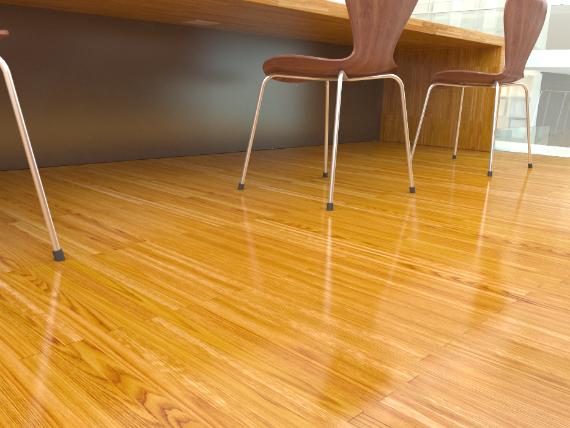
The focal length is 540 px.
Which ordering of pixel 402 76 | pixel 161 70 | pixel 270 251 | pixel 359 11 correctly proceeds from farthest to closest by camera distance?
pixel 402 76, pixel 161 70, pixel 359 11, pixel 270 251

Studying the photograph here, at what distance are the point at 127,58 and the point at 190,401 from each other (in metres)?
1.85

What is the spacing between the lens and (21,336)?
2.22ft

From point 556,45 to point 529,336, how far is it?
255cm

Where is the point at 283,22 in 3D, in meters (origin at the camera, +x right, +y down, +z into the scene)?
(-0.01, -0.74, 2.09)

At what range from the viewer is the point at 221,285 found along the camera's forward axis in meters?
0.87

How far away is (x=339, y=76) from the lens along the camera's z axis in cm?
143

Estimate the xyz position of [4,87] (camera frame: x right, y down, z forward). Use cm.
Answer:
(-96, -43, 183)

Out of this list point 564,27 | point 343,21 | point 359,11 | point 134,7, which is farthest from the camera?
point 564,27

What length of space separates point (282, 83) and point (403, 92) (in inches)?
48.3

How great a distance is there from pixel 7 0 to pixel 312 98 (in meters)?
1.61

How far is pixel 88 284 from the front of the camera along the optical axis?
2.81ft

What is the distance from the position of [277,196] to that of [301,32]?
1143mm

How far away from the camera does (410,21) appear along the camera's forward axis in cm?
222

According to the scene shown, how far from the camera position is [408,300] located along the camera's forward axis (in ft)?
2.75

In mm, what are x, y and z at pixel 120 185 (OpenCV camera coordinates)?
(-513, -88, 1678)

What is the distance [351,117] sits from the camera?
323cm

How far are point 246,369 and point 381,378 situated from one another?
153mm

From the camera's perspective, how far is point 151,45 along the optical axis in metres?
2.20

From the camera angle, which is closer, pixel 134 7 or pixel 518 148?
pixel 134 7

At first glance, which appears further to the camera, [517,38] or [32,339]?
[517,38]

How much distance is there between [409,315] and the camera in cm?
78

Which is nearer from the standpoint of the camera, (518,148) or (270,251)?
(270,251)
